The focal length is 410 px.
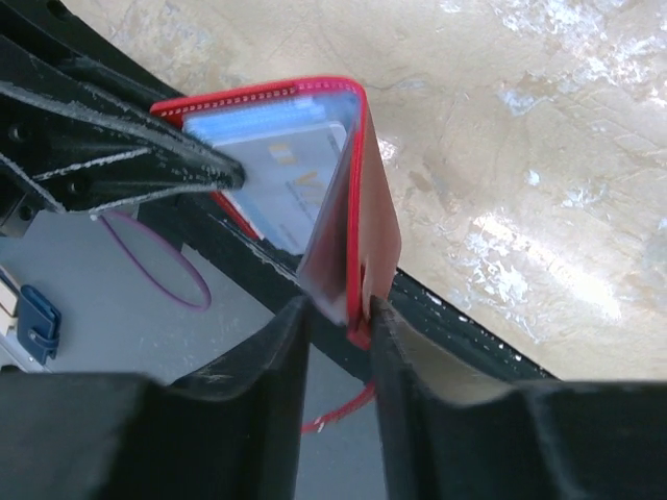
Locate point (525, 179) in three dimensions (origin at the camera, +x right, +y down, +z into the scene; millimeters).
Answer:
(117, -49, 258)

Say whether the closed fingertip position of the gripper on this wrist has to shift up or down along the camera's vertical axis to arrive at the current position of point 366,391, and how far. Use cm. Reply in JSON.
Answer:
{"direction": "down", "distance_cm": 9.5}

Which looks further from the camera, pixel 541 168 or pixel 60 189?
pixel 541 168

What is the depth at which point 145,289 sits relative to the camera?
468 mm

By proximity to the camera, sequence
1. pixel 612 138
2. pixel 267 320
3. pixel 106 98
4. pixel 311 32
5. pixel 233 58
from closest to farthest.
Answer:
1. pixel 267 320
2. pixel 106 98
3. pixel 612 138
4. pixel 311 32
5. pixel 233 58

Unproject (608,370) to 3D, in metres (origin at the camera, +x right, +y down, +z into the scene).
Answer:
(0.179, 0.077, 0.273)

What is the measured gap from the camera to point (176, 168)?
169mm

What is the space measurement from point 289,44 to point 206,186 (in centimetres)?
17.9

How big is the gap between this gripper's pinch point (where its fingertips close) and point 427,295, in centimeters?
17.8

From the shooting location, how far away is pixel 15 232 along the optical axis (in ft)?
0.538

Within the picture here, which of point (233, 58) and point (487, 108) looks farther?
point (233, 58)

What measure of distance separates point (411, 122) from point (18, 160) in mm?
219

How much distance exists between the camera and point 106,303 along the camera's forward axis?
515 millimetres

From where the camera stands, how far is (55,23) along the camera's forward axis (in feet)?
0.459

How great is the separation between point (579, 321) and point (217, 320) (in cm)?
32.9

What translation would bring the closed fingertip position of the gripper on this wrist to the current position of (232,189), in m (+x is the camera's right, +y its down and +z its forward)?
(-0.046, -0.047, 0.028)

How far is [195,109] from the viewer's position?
154 mm

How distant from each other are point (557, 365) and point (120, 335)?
499mm

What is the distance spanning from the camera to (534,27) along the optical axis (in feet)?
0.756

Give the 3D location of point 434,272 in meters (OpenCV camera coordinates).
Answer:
(0.069, 0.012, 0.308)

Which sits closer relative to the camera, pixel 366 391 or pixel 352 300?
pixel 352 300

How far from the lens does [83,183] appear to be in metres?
0.174

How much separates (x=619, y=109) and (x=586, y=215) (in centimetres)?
6.1

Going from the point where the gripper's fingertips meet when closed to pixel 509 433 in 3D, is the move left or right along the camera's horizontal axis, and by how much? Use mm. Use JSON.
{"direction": "right", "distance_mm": 21}

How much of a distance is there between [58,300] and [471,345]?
1.836 ft

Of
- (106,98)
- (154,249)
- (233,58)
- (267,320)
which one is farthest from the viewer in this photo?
(154,249)

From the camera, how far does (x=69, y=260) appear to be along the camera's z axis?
52.4 cm
